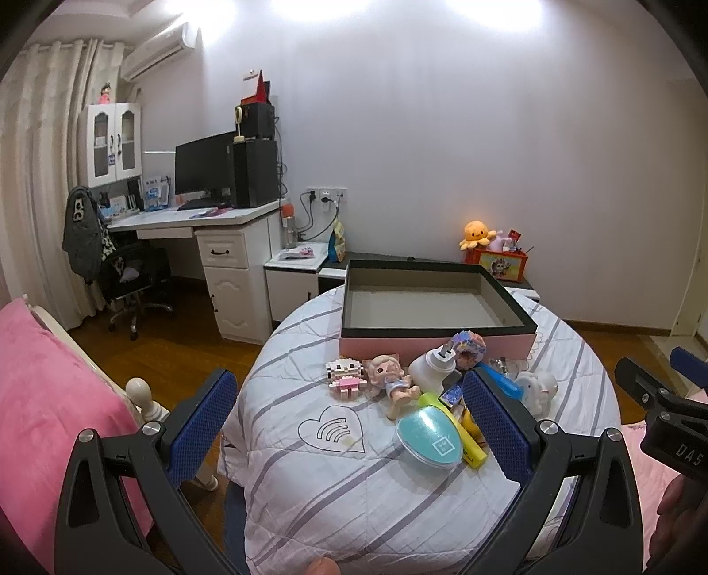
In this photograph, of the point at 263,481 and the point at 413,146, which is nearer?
the point at 263,481

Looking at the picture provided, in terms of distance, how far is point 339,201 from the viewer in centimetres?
154.6

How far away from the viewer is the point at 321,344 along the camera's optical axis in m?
0.382

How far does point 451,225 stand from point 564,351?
4.106 ft

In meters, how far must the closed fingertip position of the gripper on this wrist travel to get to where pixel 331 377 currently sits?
0.191

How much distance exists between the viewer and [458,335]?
31.4 cm

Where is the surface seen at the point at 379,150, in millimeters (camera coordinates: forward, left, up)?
(1369, -181, 781)

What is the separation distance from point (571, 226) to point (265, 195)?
6.158ft

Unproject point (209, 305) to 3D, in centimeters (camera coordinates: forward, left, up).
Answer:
(183.8, 102.2, -10.9)

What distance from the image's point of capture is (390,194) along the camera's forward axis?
146.9 centimetres

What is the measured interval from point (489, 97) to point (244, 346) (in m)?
1.992

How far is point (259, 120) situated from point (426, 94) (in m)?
0.912

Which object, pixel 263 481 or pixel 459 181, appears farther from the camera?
pixel 459 181

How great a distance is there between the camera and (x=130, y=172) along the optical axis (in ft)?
5.248

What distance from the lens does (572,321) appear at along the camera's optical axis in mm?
1503

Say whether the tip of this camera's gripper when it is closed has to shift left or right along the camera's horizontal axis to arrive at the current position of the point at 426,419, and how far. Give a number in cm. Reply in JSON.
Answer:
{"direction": "right", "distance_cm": 7.2}

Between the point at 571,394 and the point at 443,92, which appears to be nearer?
the point at 571,394

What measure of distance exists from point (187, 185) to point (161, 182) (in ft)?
1.610

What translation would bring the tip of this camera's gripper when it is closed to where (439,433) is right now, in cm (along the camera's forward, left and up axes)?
(7.7, -8.2, -9.1)

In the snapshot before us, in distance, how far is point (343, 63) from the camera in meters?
1.154

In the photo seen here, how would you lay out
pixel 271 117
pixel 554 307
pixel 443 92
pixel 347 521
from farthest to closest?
pixel 554 307
pixel 271 117
pixel 443 92
pixel 347 521

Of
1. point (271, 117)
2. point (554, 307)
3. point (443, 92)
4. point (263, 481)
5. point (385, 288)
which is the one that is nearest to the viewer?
point (263, 481)

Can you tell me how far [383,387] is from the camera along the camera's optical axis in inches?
11.79

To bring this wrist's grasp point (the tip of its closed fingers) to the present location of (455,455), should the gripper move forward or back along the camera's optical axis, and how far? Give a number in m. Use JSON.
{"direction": "forward", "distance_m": 0.058}

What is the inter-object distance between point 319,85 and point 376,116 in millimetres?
393

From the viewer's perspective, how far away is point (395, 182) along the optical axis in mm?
1433

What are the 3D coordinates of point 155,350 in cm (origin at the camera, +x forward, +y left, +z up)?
(133.6, 116.5, -36.8)
